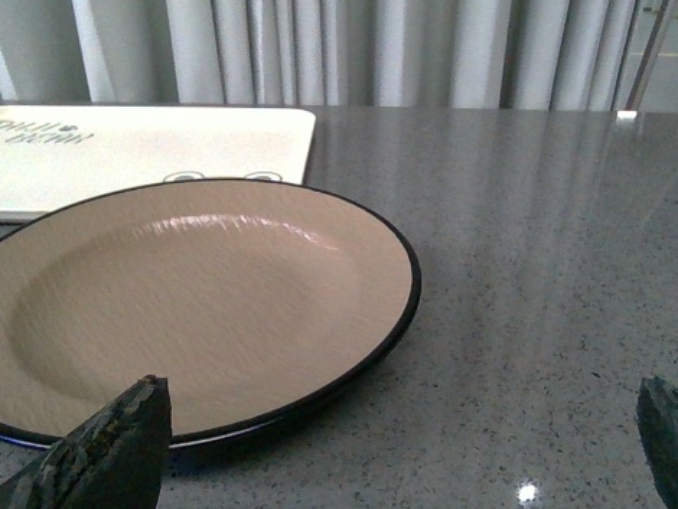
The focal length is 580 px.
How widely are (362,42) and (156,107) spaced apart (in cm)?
26.0

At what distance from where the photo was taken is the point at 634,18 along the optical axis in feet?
2.132

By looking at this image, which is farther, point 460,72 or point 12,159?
point 460,72

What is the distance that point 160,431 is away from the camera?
0.097m

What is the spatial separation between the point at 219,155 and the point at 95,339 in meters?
0.314

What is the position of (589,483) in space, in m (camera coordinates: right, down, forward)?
(0.100, 0.092, 0.226)

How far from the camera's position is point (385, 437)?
0.247 meters

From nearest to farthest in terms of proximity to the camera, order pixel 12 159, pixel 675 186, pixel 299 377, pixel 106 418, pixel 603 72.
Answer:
pixel 106 418, pixel 299 377, pixel 675 186, pixel 12 159, pixel 603 72

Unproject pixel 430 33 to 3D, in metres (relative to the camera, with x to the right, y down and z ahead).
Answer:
(0.110, -0.266, 0.694)

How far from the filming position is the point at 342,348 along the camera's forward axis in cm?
23.7

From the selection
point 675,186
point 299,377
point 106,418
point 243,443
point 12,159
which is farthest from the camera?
point 12,159

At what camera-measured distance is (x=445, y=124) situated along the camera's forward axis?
0.661 m

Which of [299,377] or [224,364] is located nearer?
[299,377]

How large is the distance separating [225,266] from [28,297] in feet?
0.331

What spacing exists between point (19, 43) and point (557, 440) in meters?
0.745

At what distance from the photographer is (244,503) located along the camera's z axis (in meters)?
0.217

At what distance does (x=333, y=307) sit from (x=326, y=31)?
18.80 inches

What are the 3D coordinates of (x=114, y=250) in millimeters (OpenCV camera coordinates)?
(-128, -2, 327)

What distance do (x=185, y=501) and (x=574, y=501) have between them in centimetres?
15.1

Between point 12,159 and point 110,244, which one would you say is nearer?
point 110,244

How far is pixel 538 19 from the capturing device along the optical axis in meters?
0.667

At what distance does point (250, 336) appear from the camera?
0.931 ft

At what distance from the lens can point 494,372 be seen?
0.285 metres
